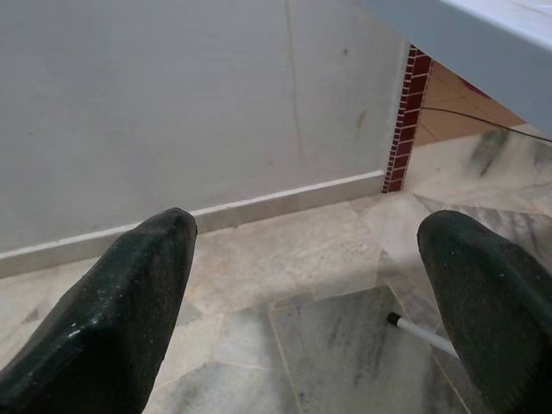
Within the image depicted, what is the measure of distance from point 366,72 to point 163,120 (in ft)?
1.709

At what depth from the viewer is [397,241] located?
39.38 inches

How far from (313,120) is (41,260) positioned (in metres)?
0.870

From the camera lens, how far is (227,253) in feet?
3.346

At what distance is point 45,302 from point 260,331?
0.593 metres

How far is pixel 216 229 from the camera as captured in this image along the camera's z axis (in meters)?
1.088

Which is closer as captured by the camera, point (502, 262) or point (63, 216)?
point (502, 262)

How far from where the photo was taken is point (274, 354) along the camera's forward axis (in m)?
0.810

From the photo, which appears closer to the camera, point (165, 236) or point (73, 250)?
point (165, 236)

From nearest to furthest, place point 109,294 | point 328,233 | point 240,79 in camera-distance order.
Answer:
point 109,294 < point 240,79 < point 328,233

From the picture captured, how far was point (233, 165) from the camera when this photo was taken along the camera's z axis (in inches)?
37.83

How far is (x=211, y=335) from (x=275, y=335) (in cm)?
15.7

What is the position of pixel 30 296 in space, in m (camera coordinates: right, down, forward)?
(-0.674, 0.261, 0.956)

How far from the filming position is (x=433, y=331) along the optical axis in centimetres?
81.7

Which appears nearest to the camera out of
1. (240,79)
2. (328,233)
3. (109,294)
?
(109,294)

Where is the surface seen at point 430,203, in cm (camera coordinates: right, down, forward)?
(49.1, 0.4, 109.6)

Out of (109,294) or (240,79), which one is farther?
(240,79)

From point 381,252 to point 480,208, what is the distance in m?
0.364

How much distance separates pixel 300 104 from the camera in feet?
2.935

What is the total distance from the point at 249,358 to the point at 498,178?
38.43 inches

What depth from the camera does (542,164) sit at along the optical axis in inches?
46.69

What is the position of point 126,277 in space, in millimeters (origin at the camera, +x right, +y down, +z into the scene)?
(-27, 14, 63)

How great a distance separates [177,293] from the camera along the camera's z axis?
8.8 centimetres
